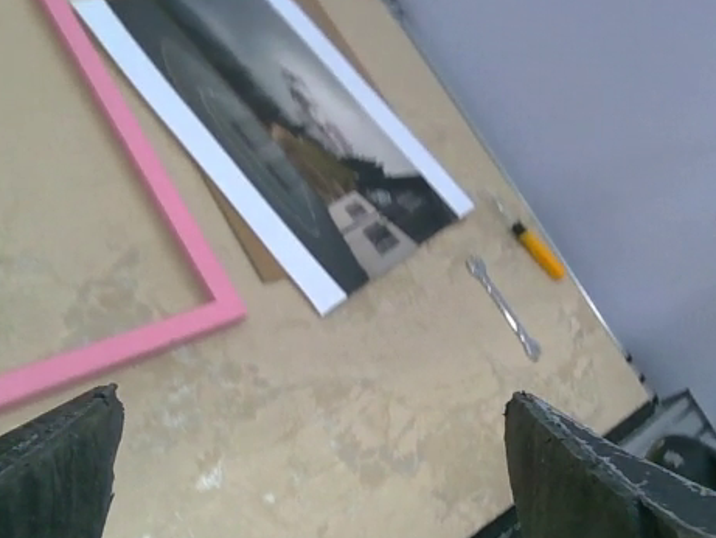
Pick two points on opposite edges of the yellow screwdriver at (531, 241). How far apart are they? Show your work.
True size ≈ 13.3 cm
Edges: (493, 198), (563, 277)
Apparent size = √((563 − 493)² + (277 − 198)²) = 106 px
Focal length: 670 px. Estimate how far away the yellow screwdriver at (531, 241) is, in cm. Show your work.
Distance from the camera = focal length × true size / apparent size = 670 × 13.3 / 106 = 84.1 cm
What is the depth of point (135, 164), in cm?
58.2
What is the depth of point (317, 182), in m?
0.700
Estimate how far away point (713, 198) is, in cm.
77.5
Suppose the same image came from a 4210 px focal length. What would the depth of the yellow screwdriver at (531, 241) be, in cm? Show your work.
Distance from the camera = focal length × true size / apparent size = 4210 × 13.3 / 106 = 528.2 cm
